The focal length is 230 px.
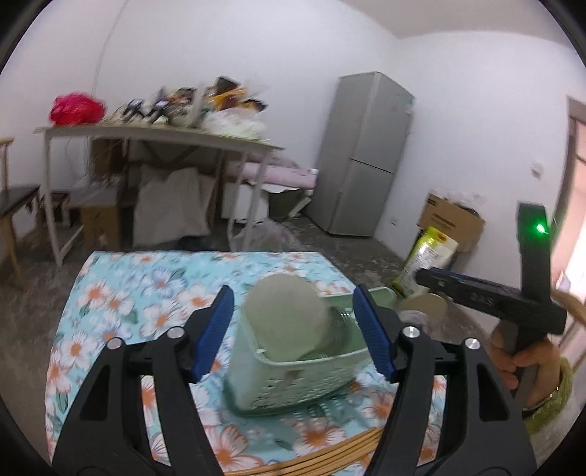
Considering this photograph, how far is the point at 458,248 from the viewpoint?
1337 millimetres

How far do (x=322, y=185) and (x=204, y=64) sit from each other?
5.606 feet

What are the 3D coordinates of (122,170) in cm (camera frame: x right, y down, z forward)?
(-145.1, -53.2, 143.3)

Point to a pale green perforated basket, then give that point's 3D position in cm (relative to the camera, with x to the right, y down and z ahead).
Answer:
(293, 385), at (-0.1, 12.7, 15.7)

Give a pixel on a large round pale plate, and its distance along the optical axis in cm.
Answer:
(286,319), 13.7 cm

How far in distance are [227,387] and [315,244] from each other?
1.741m

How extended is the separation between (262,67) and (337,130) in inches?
39.33

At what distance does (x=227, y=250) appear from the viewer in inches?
56.53

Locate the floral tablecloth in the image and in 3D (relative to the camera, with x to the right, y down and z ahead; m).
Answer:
(147,293), at (-0.228, 0.093, 0.286)

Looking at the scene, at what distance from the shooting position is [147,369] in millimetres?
58

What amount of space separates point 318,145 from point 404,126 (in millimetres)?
961

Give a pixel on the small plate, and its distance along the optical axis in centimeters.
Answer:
(426,308), 20.5 centimeters

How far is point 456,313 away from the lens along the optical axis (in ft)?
4.559

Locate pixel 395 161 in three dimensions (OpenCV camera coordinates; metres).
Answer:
(1.043, -0.744, 2.082)

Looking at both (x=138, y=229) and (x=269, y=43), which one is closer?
(x=138, y=229)

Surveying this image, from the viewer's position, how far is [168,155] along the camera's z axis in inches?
61.70

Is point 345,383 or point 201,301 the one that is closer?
point 345,383

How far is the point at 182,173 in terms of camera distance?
4.287 ft

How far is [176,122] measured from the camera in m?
0.922

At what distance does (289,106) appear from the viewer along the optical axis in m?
2.021
